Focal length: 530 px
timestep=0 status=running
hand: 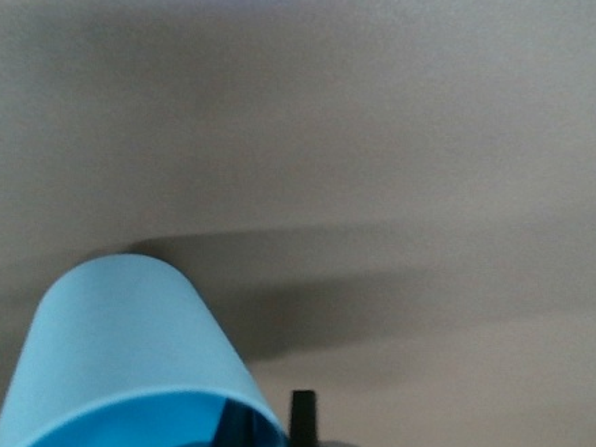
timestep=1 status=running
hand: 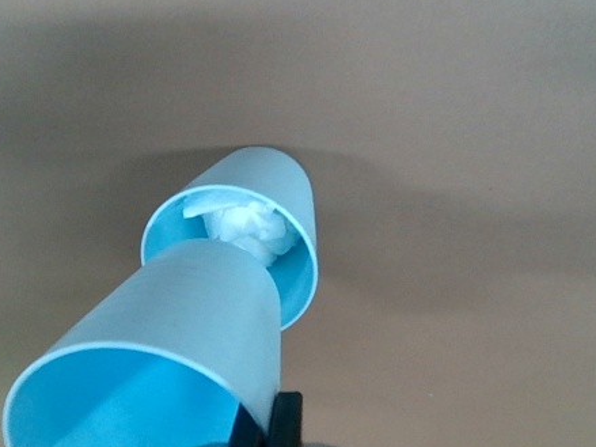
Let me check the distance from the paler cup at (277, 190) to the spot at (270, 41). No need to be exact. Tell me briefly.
Around 86 mm.
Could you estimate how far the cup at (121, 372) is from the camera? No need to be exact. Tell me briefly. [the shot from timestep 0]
It's roughly 119 mm from the lens.
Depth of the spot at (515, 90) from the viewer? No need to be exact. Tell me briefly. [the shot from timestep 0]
Looks like 170 mm.
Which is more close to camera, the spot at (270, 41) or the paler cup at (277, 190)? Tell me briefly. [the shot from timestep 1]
The paler cup at (277, 190) is the nearer one.
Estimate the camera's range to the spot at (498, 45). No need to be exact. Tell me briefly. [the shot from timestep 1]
Approximately 249 mm.
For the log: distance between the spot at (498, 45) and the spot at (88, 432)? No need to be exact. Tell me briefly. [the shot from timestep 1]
I'd say 240 mm.
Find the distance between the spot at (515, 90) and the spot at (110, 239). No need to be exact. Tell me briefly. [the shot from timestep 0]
Estimated: 147 mm.
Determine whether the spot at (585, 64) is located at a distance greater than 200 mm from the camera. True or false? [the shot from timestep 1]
True
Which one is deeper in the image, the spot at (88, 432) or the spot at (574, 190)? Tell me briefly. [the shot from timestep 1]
The spot at (574, 190) is more distant.
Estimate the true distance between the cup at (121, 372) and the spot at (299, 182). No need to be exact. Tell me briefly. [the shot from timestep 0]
~88 mm
